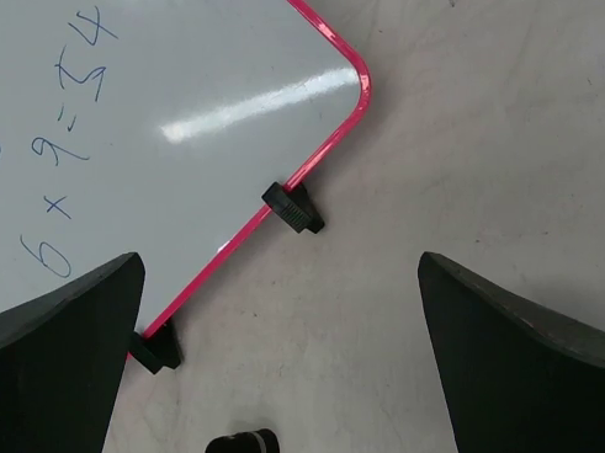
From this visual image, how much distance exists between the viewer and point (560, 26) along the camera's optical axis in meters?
0.236

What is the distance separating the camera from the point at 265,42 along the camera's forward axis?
281mm

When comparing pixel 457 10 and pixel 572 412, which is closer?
pixel 572 412

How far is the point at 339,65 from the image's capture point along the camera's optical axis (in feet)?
0.871

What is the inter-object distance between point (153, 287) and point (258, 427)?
0.382ft

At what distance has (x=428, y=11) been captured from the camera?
0.285 metres

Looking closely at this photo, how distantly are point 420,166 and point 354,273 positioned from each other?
0.069m

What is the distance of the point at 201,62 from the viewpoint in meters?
0.291

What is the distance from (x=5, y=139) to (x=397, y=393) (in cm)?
31.1

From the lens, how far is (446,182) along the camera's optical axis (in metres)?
0.252

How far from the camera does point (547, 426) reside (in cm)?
8.2

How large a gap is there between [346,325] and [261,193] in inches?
3.64

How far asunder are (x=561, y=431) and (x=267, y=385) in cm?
22.8

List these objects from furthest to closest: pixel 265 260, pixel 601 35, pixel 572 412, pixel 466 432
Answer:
pixel 265 260 → pixel 601 35 → pixel 466 432 → pixel 572 412

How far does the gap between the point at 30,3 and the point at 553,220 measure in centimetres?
34.0

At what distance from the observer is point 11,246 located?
13.79 inches

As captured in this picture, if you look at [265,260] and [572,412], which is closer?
[572,412]

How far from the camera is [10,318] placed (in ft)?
0.304

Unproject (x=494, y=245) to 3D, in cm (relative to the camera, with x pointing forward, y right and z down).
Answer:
(23.0, 9.0, 0.9)

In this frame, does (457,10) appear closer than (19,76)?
Yes

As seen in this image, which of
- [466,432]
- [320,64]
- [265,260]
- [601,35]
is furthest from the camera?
[265,260]

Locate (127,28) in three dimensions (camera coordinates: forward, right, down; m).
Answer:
(0.297, -0.112, -0.126)

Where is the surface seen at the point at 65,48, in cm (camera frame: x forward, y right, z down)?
(30.8, -15.7, -11.9)
